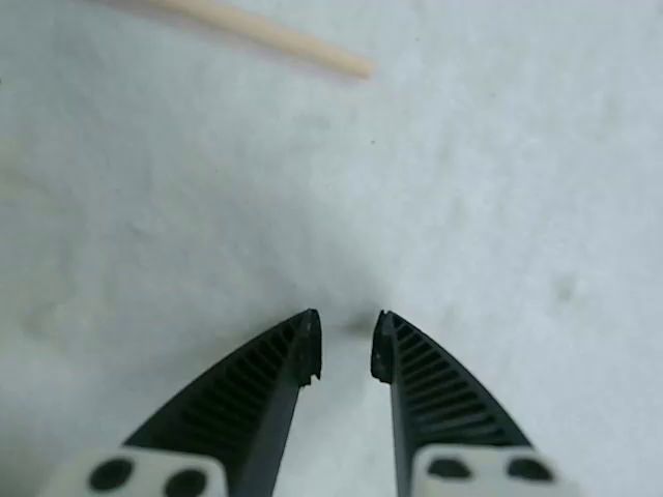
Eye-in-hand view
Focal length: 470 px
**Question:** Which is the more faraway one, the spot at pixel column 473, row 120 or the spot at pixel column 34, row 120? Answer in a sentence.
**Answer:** Comparing the spot at pixel column 473, row 120 with the spot at pixel column 34, row 120, the object at greater depth is the spot at pixel column 473, row 120.

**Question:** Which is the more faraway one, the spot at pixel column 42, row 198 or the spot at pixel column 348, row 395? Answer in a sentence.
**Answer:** Comparing the spot at pixel column 42, row 198 with the spot at pixel column 348, row 395, the object at greater depth is the spot at pixel column 348, row 395.

